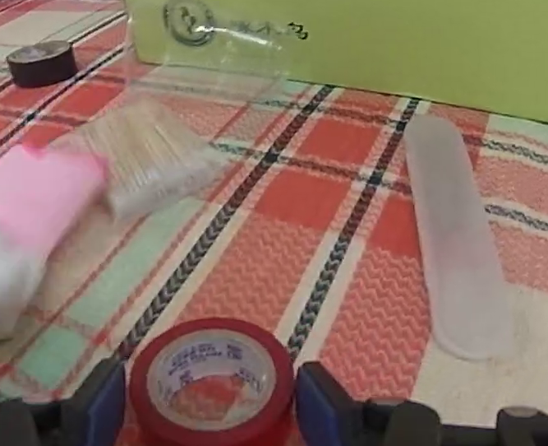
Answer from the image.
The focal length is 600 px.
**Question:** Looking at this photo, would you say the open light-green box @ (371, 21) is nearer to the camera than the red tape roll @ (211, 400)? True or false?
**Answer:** False.

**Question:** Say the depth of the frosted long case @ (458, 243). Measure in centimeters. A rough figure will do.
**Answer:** 23 centimeters.

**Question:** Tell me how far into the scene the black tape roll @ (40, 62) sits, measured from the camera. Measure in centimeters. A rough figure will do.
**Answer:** 36 centimeters.

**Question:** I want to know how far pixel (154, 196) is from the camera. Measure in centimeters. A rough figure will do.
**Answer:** 26 centimeters.

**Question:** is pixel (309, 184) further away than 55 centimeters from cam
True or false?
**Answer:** False.

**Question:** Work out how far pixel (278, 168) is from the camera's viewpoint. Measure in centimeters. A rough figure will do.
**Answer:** 28 centimeters.

